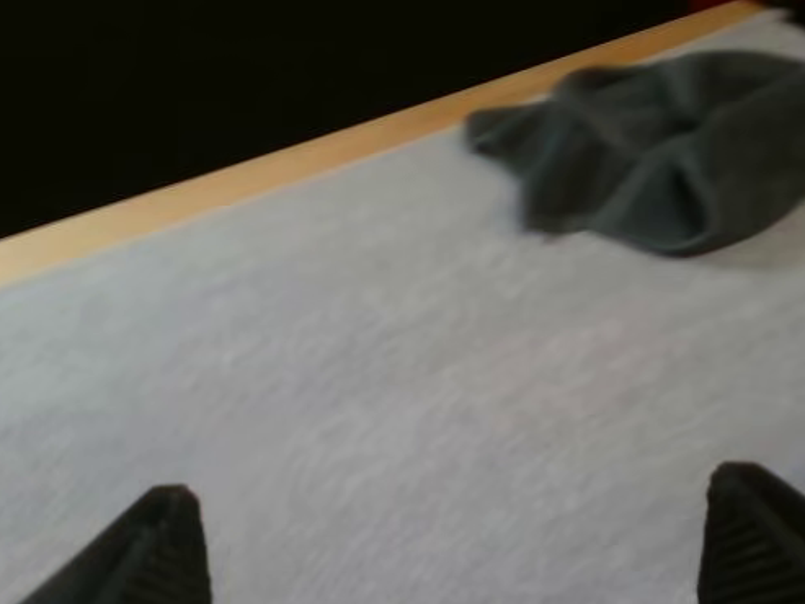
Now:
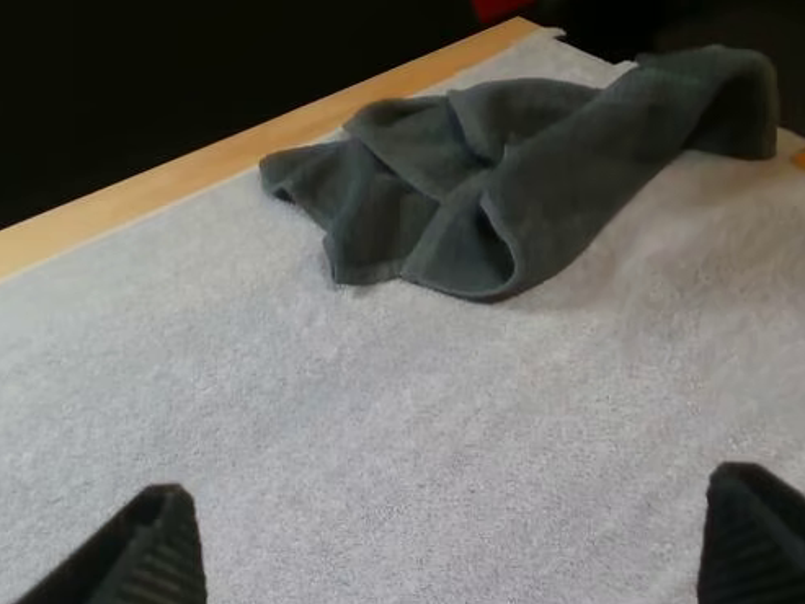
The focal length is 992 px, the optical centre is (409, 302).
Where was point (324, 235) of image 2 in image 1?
[517, 187]
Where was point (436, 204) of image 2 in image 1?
[633, 162]
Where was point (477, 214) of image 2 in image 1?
[674, 173]
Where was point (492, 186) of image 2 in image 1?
[691, 146]
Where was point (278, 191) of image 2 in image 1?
[477, 146]
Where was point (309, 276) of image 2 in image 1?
[500, 223]
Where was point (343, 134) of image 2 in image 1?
[549, 97]
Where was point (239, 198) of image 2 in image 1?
[440, 151]
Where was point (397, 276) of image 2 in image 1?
[587, 228]
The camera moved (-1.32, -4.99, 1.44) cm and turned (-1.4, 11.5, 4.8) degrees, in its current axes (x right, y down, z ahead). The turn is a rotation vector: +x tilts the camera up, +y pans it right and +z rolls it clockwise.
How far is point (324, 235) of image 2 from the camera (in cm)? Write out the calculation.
Same point in image 1: (517, 187)
Lens distortion: small
With the camera's turn undone = (517, 187) rotated by (1.4, -11.5, -4.8) degrees = (306, 162)
Shift in y = 162 − 235 = -73 px
Pixels from centre = 162 − 302 = -140 px
Depth = (focal length × move down − pixels from centre × move ahead) / shift = (992 × (-4.99) − (-140) × 1.44) / (-73) = (-4950.08 − (-201.6)) / (-73) = -4748.48 / (-73) = 65.0 cm
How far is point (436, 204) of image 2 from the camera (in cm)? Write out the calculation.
Same point in image 1: (633, 162)
Lens distortion: small
With the camera's turn undone = (633, 162) rotated by (1.4, -11.5, -4.8) degrees = (418, 131)
Shift in y = 131 − 204 = -73 px
Pixels from centre = 131 − 302 = -171 px
Depth = (focal length × move down − pixels from centre × move ahead) / shift = (992 × (-4.99) − (-171) × 1.44) / (-73) = (-4950.08 − (-246.24)) / (-73) = -4703.84 / (-73) = 64.4 cm
